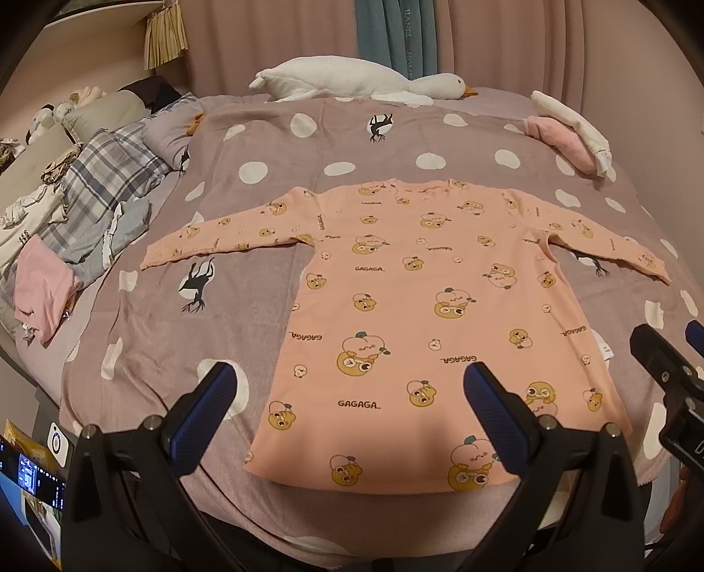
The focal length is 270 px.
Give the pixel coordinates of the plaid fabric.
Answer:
(106, 176)

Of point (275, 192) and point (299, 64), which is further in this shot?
point (299, 64)

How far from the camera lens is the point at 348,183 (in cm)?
49.8

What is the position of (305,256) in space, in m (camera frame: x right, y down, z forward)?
(-0.064, -0.042, 0.358)

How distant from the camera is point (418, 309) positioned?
0.280 m

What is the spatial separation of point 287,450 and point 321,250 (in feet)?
0.822

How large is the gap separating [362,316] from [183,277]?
28.6 centimetres

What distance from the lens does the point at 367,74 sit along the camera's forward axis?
646 millimetres

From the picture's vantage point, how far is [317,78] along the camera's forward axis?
61.3 centimetres

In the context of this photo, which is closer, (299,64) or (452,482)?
(452,482)

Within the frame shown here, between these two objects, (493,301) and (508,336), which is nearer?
(508,336)

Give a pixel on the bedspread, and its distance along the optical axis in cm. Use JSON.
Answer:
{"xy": [273, 145], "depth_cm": 57.2}

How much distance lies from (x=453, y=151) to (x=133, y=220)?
799 millimetres

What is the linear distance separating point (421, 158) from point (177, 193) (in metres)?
0.643

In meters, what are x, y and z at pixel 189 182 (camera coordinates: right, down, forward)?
(-0.455, -0.292, 0.608)

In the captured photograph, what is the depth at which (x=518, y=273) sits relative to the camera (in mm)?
301

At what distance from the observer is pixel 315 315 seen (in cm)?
28.3

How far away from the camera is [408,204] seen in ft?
1.403

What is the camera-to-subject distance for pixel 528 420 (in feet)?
0.211
